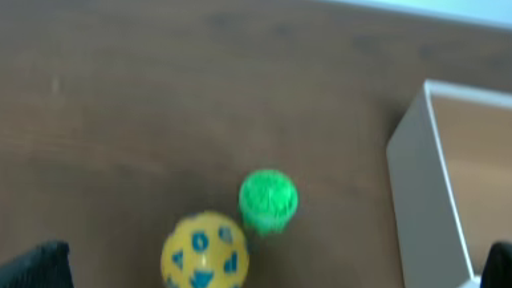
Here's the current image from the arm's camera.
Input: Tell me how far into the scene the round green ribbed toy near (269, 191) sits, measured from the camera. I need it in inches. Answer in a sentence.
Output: The camera sees the round green ribbed toy near (269, 191) at a depth of 14.7 inches.
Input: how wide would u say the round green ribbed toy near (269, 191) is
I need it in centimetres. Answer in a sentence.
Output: The real-world width of the round green ribbed toy near (269, 191) is close to 4.9 centimetres.
